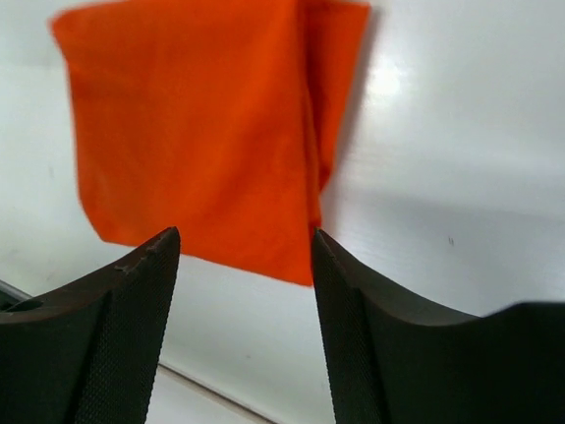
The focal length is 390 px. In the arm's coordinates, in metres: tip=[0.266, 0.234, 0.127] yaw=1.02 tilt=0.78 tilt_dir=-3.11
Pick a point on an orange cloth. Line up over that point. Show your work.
Orange cloth: at (209, 85)
Going straight down, the gripper lands at: (340, 178)
Offset right in the image ≈ -0.076 m
Offset up in the image ≈ 0.059 m
Image right, in the arm's axes = (cos(yaw), sin(yaw)) = (cos(1.02), sin(1.02)) = (0.523, 0.852)
Image up, in the arm's axes = (-sin(yaw), cos(yaw)) = (-0.852, 0.523)
Move = offset right · image right + offset up · image up = -0.076 · (0.523, 0.852) + 0.059 · (-0.852, 0.523) = (-0.090, -0.034) m
New position = tip + move = (0.266, 0.234) + (-0.090, -0.034) = (0.176, 0.200) m
Distance to move = √((-0.090)² + (-0.034)²) = 0.096 m
Lined up already (within 0.02 m)? 0.096 ≥ 0.02, so no
